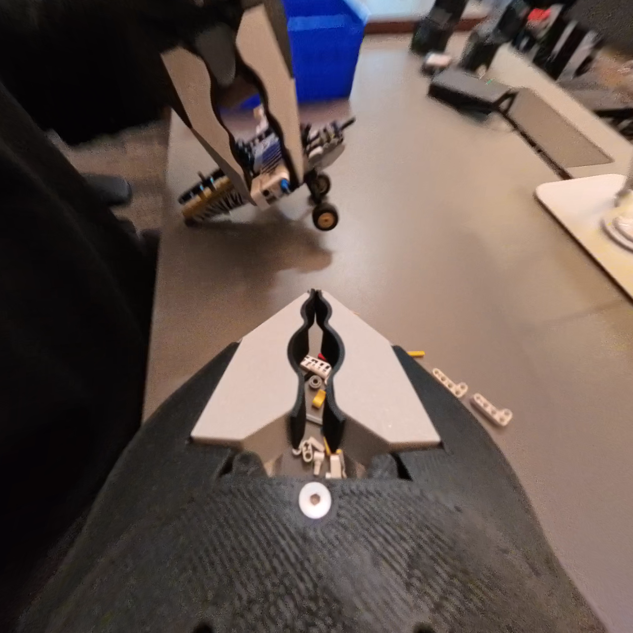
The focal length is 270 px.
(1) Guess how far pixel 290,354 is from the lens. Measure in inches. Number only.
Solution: 3.6
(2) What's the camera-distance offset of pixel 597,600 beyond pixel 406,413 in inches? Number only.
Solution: 4.3
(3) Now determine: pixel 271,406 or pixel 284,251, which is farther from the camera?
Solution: pixel 284,251
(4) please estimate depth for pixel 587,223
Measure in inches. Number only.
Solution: 13.8
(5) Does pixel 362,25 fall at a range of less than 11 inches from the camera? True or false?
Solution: false
